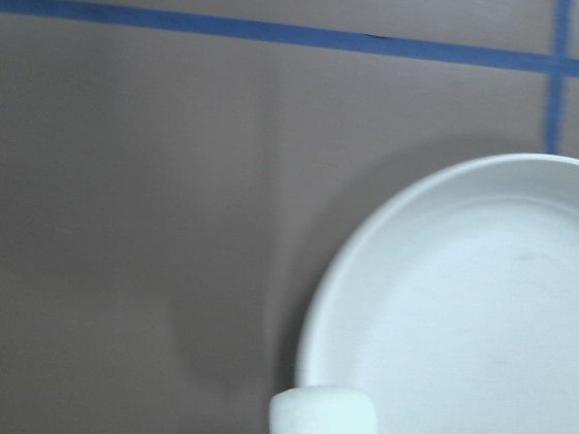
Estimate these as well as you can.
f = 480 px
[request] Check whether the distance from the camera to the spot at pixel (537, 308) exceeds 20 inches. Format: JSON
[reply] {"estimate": false}
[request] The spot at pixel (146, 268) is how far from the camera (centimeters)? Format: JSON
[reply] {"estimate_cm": 25.2}
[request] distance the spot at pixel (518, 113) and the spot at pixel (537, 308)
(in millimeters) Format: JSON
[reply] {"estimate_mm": 109}
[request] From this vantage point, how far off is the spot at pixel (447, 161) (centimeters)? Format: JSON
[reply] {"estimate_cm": 26.4}
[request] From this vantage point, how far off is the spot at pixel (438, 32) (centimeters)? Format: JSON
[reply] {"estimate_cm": 26.6}
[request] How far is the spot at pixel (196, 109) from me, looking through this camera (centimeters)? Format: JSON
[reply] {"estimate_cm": 25.4}
